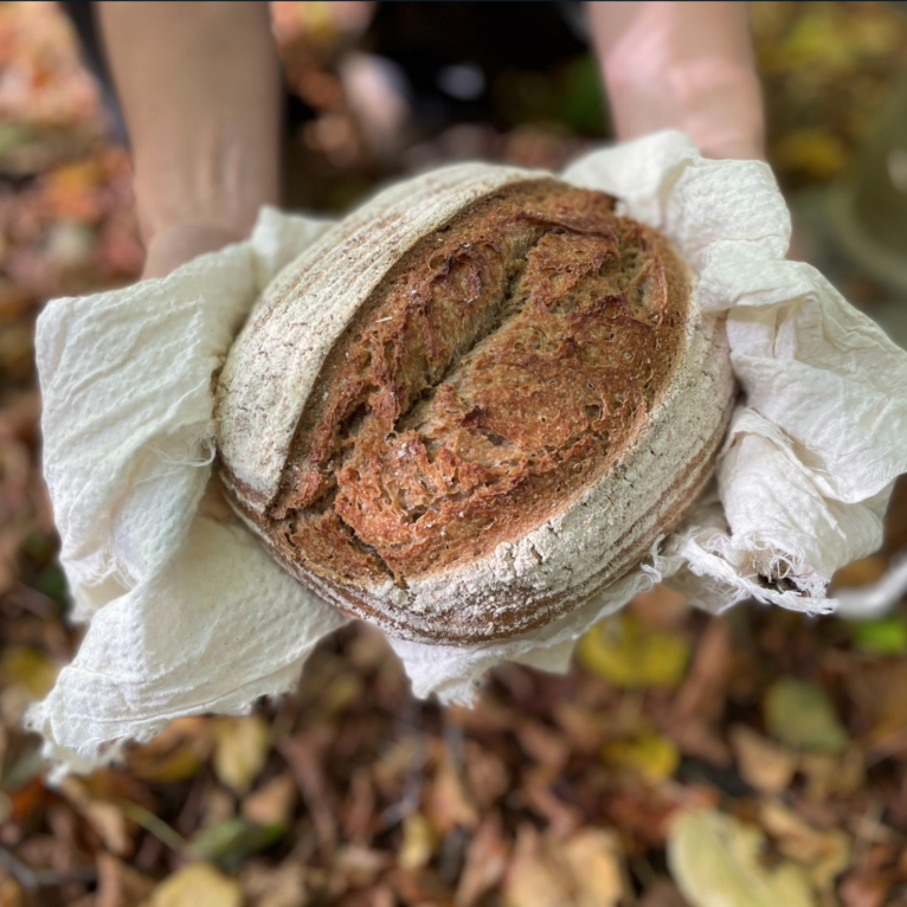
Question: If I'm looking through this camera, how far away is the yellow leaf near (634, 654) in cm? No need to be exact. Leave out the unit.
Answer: 76

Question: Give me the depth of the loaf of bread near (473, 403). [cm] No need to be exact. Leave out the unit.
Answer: 50

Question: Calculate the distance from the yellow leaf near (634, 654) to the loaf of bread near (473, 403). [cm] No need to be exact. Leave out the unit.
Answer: 31

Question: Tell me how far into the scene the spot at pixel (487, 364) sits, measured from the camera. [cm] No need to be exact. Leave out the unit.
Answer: 51

